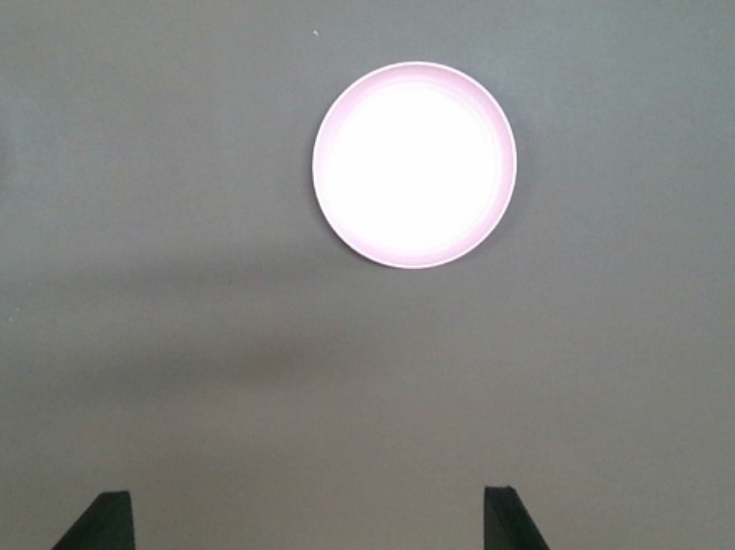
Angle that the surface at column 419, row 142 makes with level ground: 0°
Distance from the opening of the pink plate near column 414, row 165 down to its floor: 12 mm
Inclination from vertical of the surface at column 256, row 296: 90°
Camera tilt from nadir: 10°
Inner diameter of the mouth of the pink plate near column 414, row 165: 183 mm
